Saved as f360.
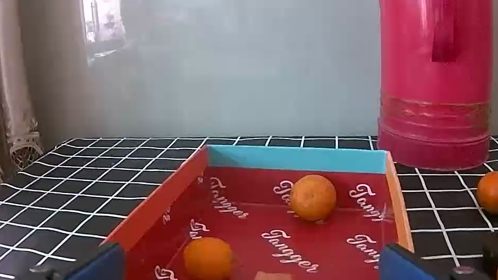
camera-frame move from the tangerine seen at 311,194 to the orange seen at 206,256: 7.8 centimetres to the left, 3.4 centimetres down and 6.7 centimetres back
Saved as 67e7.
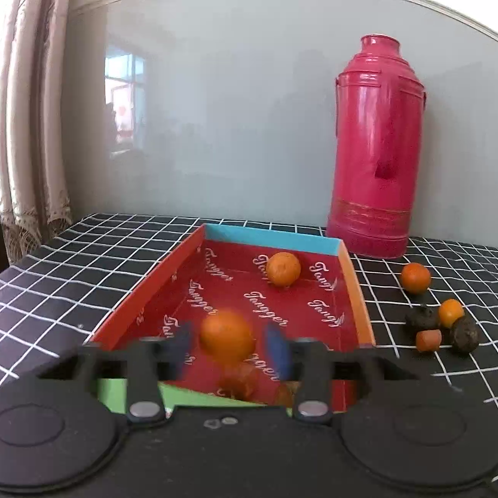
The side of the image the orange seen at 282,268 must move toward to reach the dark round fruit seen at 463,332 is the right.
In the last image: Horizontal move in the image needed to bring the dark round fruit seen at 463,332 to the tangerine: left.
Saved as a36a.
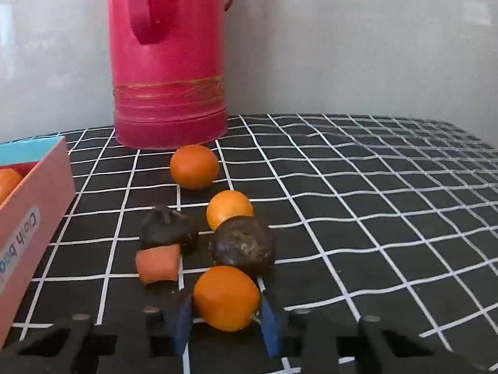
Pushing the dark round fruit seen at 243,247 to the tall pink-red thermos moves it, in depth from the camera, farther
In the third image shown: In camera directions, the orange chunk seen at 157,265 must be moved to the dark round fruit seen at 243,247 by 4.8 centimetres to the right, 1.0 centimetres up and 0.2 centimetres forward.
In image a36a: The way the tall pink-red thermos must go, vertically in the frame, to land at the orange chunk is down.
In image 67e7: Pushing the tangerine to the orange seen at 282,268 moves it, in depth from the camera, farther
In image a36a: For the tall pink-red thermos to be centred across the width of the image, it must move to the right.
